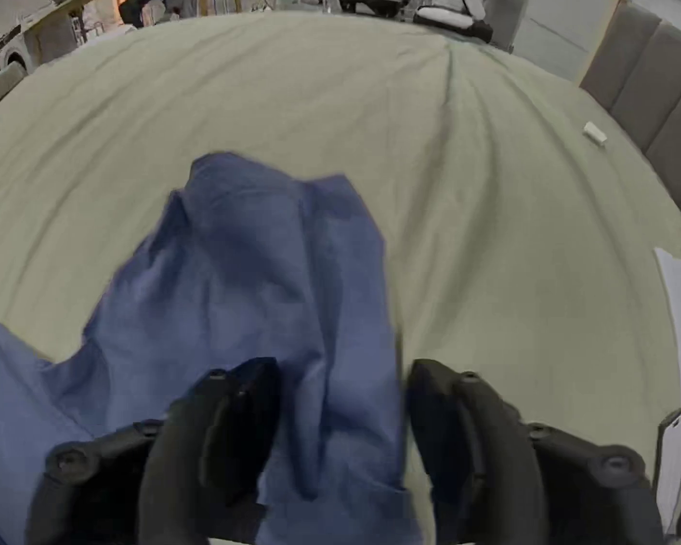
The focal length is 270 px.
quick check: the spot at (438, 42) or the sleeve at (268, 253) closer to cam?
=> The sleeve at (268, 253), I think.
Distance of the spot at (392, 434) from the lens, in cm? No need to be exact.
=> I'd say 10 centimeters.
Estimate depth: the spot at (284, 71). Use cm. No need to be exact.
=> Looks like 24 centimeters.
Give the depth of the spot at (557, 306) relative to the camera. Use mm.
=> About 136 millimeters.
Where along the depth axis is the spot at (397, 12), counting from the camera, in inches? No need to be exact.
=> Close to 79 inches.
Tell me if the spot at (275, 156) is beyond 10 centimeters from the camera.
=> yes
